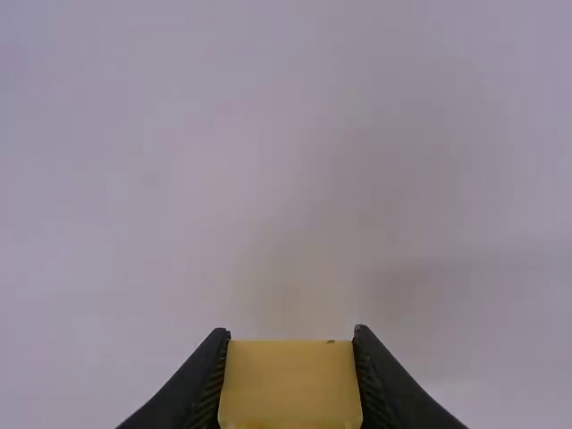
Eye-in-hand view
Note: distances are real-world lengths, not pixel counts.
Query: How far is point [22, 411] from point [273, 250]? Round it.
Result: 14 centimeters
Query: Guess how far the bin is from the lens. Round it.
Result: No bin in view
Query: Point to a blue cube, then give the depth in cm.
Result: No blue cube visible
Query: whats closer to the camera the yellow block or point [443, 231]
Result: The yellow block
